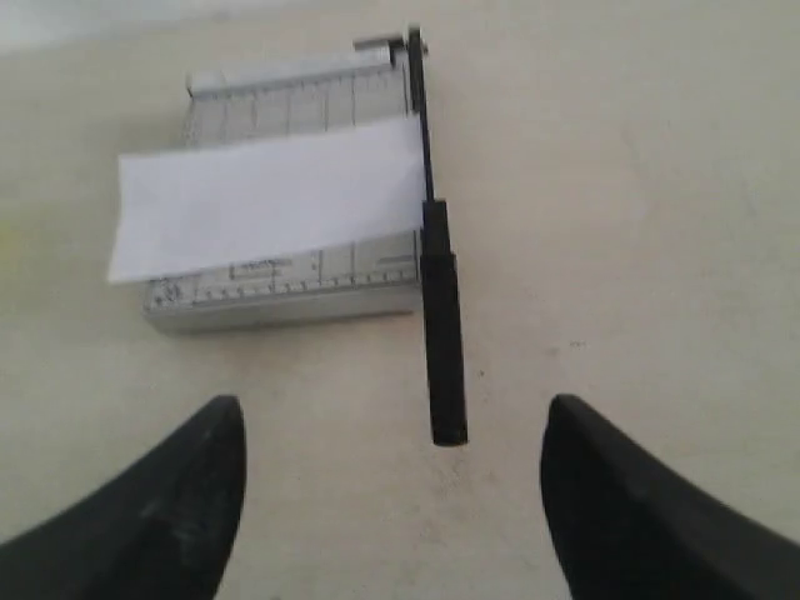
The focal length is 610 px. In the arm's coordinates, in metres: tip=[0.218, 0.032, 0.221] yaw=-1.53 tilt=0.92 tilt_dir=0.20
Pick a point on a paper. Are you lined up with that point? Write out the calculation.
Paper: pixel (254, 200)
Going straight down, the gripper lands at: (478, 571)
Error right in the picture: about -0.135 m
Error up in the picture: about 0.226 m
Picture right, in the arm's axes = (cos(yaw), sin(yaw)) = (cos(-1.53), sin(-1.53)) = (0.041, -0.999)
Picture up, in the arm's axes = (-sin(yaw), cos(yaw)) = (0.999, 0.041)
Move = error right * picture right + error up * picture up = -0.135 * (0.041, -0.999) + 0.226 * (0.999, 0.041) = (0.220, 0.144) m
Target = tip + move = (0.218, 0.032) + (0.220, 0.144) = (0.438, 0.176) m
Length of the move = sqrt(0.220^2 + 0.144^2) = 0.263 m
Lined up (within 0.02 m)? 0.263 >= 0.02, so no
